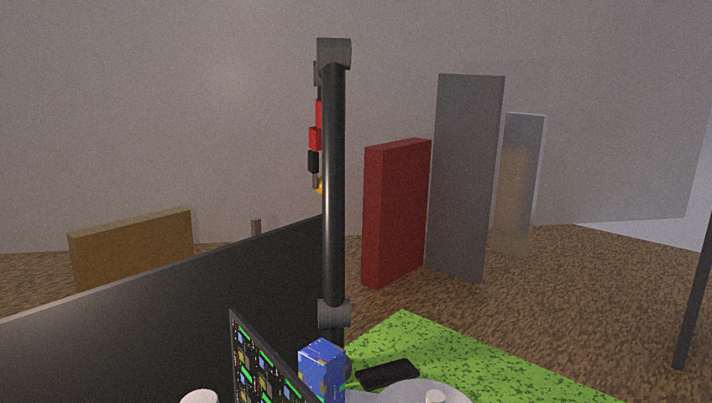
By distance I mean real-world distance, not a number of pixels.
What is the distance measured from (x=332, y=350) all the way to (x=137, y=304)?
1.548 ft

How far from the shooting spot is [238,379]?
0.652 metres

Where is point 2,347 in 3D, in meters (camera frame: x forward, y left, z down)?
(0.884, 0.673, 0.278)

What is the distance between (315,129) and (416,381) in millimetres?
708

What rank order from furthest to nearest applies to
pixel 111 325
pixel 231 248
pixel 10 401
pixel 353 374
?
pixel 231 248 → pixel 353 374 → pixel 111 325 → pixel 10 401

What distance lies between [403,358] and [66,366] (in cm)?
76.3

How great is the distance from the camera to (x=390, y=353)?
4.005ft

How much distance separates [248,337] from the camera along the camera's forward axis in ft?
1.944

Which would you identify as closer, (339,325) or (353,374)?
(339,325)

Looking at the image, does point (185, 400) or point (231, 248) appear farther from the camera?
point (231, 248)

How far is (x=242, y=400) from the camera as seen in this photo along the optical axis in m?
0.656

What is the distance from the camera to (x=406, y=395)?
1.052 meters

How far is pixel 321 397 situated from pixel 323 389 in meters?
0.025

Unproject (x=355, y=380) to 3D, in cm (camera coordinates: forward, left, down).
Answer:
(111.2, 0.1, 43.0)

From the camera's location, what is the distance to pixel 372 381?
1.098 m

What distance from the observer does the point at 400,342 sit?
1265mm

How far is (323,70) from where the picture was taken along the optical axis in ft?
3.291
